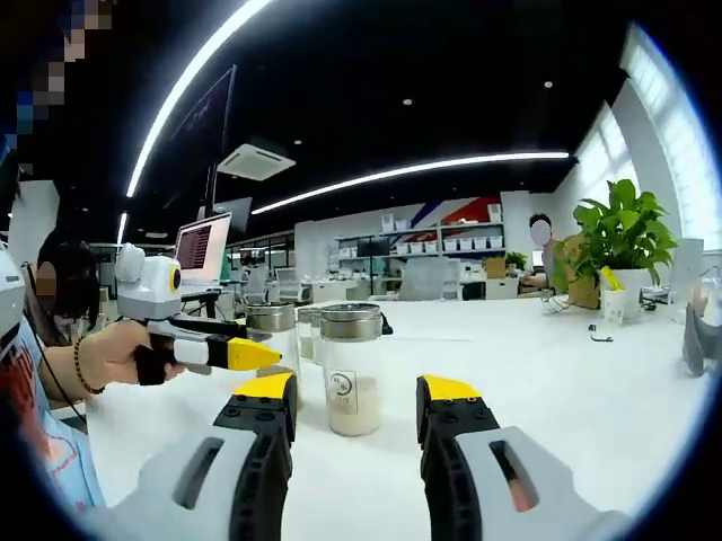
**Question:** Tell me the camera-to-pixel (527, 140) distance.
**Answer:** Pixel (527, 140) sits about 2.55 m away.

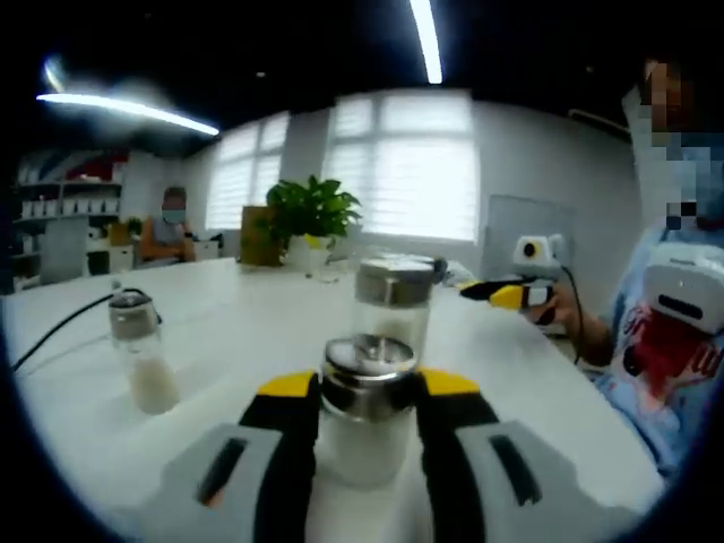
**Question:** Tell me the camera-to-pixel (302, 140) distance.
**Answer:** Pixel (302, 140) sits about 2.65 m away.

